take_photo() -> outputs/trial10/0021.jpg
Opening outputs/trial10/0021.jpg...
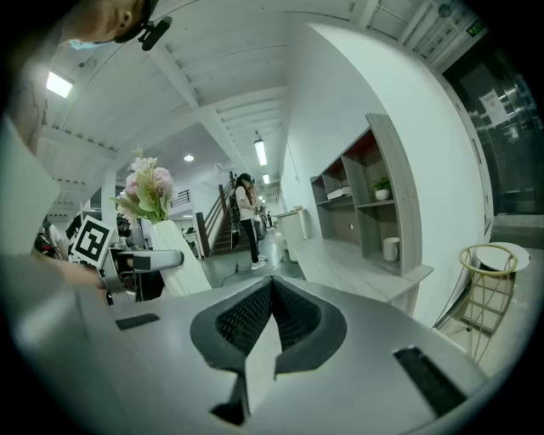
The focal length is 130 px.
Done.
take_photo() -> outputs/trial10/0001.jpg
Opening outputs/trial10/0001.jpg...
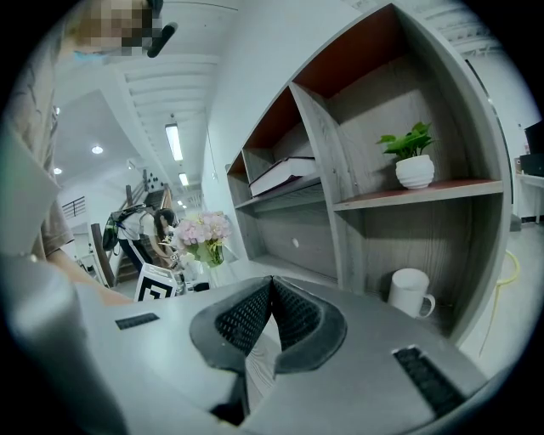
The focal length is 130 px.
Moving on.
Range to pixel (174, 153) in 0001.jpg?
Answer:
201 centimetres
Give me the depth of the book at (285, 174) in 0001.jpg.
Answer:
26 centimetres
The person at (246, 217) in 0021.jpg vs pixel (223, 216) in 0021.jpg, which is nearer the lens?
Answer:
the person at (246, 217) in 0021.jpg
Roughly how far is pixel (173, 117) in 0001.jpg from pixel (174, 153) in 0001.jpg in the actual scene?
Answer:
71 centimetres
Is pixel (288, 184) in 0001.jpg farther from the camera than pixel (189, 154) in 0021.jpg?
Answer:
nope
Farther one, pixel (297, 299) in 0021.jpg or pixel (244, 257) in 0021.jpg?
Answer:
pixel (244, 257) in 0021.jpg
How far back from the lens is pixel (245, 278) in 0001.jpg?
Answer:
56 centimetres
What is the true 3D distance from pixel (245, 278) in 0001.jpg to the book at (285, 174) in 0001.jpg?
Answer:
51 centimetres
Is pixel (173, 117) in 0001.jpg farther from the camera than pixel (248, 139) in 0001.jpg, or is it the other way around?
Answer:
pixel (173, 117) in 0001.jpg
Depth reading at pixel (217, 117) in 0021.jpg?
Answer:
174 centimetres
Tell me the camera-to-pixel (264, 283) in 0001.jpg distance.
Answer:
9 centimetres
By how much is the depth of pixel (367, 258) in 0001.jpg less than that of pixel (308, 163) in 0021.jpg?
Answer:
127 centimetres
